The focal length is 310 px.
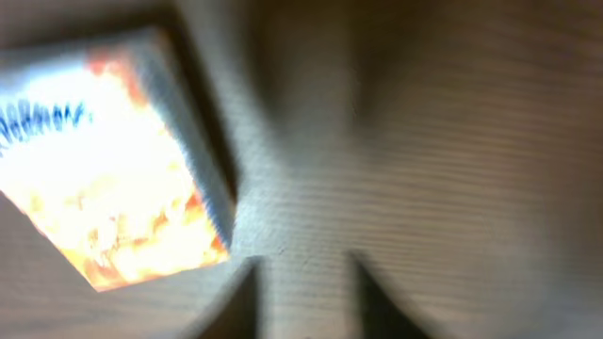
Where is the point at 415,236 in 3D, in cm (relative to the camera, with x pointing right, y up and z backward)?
(5.8, -3.4, -15.1)

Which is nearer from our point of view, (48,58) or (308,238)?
(48,58)

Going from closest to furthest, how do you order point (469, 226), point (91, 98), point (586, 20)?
point (91, 98) → point (586, 20) → point (469, 226)

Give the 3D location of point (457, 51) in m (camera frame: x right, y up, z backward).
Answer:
(0.056, 0.041, -0.106)

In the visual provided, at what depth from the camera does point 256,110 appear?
112 mm

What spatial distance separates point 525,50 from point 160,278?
0.18m

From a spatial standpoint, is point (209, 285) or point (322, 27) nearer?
point (322, 27)

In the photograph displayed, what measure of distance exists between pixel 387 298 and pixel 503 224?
12.2 centimetres

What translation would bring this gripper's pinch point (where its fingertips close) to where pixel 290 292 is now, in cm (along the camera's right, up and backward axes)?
(-0.4, -3.3, -7.2)

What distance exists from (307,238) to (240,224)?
0.03 meters

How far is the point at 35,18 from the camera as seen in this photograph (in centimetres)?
9.1

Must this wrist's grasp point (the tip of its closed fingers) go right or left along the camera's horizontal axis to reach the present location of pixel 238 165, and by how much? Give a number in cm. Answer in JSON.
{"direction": "left", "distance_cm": 2.4}

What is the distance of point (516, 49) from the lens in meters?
0.11

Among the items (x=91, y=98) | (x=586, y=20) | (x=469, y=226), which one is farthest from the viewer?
(x=469, y=226)

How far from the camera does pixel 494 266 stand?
0.17m

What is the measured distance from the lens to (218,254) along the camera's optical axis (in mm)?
118

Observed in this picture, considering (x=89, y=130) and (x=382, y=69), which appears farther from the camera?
(x=382, y=69)

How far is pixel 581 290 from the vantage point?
0.609 ft

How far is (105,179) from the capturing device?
0.09 metres

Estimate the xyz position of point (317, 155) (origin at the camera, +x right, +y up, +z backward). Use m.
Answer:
(0.008, 0.005, -0.124)

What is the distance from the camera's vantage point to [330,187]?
13.2cm

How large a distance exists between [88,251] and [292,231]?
0.265 ft

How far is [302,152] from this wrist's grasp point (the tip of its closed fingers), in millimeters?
50

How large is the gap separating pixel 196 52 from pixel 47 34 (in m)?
0.04

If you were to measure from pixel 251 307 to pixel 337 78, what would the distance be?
79 millimetres

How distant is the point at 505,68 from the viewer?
11.1 cm

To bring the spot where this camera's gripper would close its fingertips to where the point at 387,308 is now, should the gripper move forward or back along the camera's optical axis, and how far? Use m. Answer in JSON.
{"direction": "back", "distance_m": 0.033}
